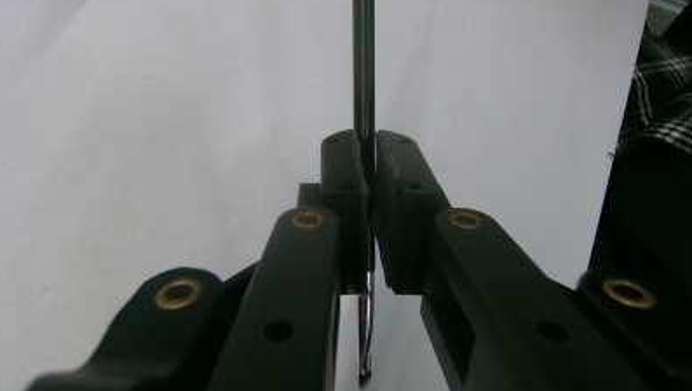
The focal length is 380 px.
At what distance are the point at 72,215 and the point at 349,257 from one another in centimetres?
13.7

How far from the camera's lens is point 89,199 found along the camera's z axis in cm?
16.3

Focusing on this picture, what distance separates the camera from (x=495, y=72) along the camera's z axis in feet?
0.646

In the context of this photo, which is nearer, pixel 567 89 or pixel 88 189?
pixel 88 189

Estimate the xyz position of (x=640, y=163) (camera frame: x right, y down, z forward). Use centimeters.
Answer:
(17.1, -1.9, 21.9)

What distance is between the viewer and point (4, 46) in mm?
184

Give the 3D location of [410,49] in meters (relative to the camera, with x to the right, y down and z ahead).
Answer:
(0.034, -0.076, 0.198)

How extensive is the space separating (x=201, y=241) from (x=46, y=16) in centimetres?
14.6

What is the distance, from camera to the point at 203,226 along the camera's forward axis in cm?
16.3

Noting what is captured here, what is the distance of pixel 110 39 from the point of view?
0.189m

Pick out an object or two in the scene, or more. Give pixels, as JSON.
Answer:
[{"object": "pen", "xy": [363, 68]}]

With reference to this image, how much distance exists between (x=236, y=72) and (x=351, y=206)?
13.0 cm

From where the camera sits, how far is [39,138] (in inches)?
6.71

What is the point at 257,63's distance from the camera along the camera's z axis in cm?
19.0

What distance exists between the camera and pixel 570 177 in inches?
7.13

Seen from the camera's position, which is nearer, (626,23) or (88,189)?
(88,189)

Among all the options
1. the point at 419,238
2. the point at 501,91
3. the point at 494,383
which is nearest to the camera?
the point at 494,383

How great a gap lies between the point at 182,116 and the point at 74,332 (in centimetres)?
10.1
